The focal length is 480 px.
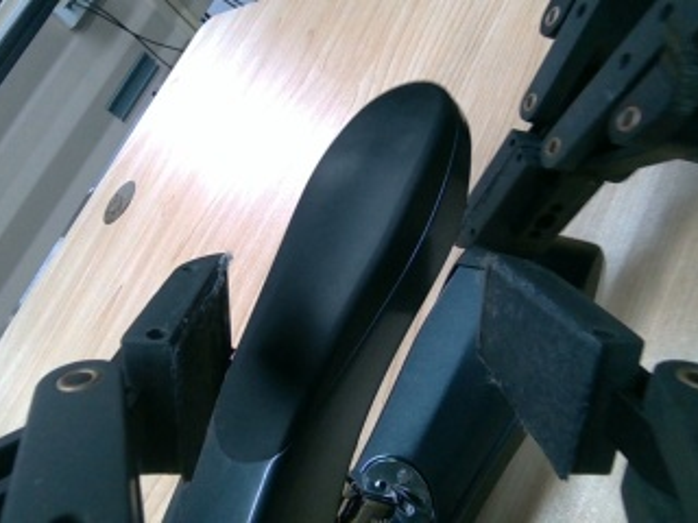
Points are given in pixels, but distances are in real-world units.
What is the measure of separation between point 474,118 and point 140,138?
39.2cm

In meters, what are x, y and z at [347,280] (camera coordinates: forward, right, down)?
(0.096, 0.000, 0.004)

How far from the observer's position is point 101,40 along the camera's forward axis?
1274 millimetres

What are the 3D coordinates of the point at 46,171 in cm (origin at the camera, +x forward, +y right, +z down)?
(127.1, -86.0, -25.9)

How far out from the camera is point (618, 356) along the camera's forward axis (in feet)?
0.222

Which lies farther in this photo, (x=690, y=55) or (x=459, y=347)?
(x=459, y=347)

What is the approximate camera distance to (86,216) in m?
0.482

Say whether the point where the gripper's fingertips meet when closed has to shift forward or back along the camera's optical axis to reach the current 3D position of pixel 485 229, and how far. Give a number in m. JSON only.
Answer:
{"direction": "forward", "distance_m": 0.029}

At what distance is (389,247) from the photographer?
9.5cm

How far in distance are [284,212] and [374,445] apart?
0.159m

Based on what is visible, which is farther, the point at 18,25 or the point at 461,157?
the point at 18,25

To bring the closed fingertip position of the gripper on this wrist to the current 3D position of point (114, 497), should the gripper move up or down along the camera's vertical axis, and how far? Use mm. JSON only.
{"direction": "down", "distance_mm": 16}

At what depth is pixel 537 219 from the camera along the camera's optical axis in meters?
0.134

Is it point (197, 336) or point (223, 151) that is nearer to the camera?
point (197, 336)

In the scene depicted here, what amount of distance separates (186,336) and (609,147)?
0.100 metres

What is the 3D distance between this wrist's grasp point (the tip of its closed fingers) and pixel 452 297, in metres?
0.078

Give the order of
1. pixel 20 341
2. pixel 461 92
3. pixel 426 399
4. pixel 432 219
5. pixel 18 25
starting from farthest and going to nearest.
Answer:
pixel 18 25 → pixel 20 341 → pixel 461 92 → pixel 426 399 → pixel 432 219

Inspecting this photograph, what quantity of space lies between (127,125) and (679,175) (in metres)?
1.517

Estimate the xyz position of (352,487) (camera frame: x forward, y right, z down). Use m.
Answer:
(0.160, 0.001, 0.076)

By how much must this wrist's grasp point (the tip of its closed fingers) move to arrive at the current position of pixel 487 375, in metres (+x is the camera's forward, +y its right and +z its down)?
(0.048, 0.047, 0.031)

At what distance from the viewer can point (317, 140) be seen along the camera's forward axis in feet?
0.991

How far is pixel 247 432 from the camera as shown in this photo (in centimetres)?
8.1

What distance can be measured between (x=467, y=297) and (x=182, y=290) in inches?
4.72

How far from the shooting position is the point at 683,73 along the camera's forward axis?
8.6 centimetres

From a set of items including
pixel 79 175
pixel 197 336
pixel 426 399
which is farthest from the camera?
pixel 79 175

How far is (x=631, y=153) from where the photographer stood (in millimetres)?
104

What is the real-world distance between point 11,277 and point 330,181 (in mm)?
1511
